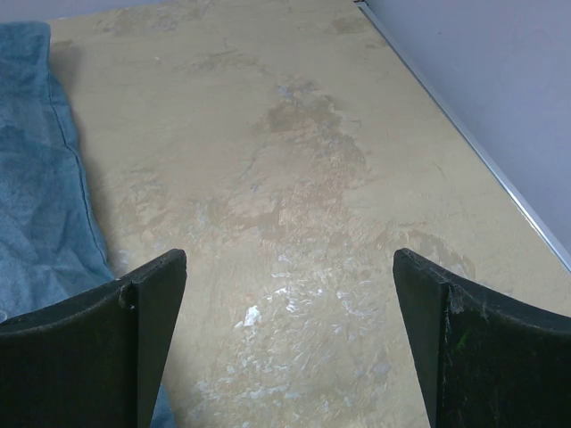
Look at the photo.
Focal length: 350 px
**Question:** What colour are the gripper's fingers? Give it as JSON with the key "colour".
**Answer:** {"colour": "black"}

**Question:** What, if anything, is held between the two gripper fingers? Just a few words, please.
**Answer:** Nothing, it's empty.

**Question:** Give me the range from the camera to the spot at pixel x=275, y=45. Report lengths in centimeters.
**Answer:** 44.5cm

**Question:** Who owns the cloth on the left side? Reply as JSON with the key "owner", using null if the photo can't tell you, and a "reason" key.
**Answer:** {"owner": null, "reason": "The photo doesn't show who the cloth belongs to."}

**Question:** Check if the spot at pixel x=185, y=154 is closer to camera than the spot near x=36, y=196.
**Answer:** no

**Question:** What's the depth of the spot at pixel x=248, y=238 in this frame? Report lengths in centimeters.
**Answer:** 29.3cm

